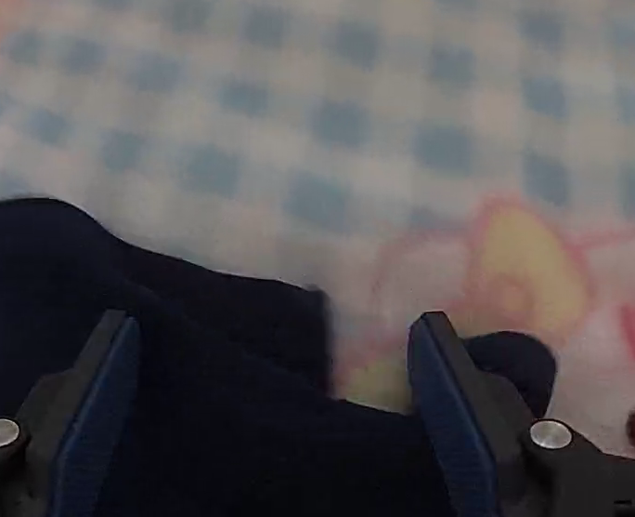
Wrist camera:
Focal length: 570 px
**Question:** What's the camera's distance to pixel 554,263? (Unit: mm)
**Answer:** 134

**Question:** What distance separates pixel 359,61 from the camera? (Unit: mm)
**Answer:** 160

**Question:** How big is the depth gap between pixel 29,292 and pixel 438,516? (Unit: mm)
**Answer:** 24

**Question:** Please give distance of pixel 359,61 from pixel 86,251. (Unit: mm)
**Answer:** 94

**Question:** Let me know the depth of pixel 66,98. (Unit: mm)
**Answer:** 167

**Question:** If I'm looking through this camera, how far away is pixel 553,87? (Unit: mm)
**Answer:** 152

